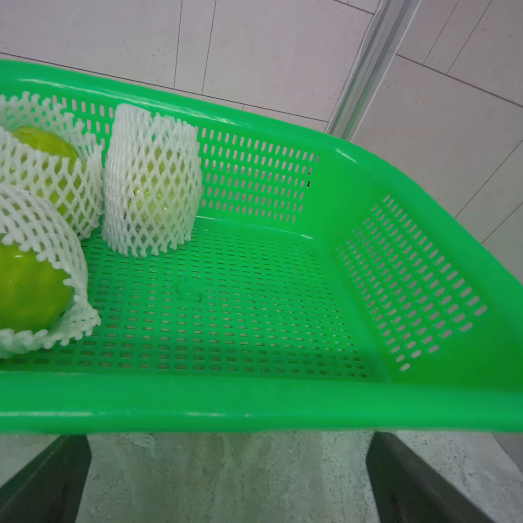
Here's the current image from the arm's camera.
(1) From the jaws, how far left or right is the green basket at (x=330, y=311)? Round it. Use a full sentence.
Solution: The arm's lateral step to align the jaws with the green basket at (x=330, y=311) is 9 cm right.
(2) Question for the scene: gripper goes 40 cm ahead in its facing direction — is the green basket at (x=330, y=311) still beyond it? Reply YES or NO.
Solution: NO
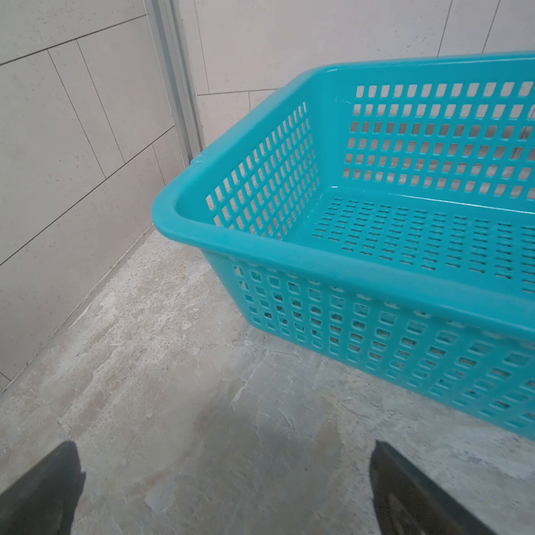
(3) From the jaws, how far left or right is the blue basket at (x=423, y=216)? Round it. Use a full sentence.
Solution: The arm's lateral step to align the jaws with the blue basket at (x=423, y=216) is 18 cm right.
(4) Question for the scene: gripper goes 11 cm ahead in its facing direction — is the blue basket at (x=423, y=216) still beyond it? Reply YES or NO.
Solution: YES
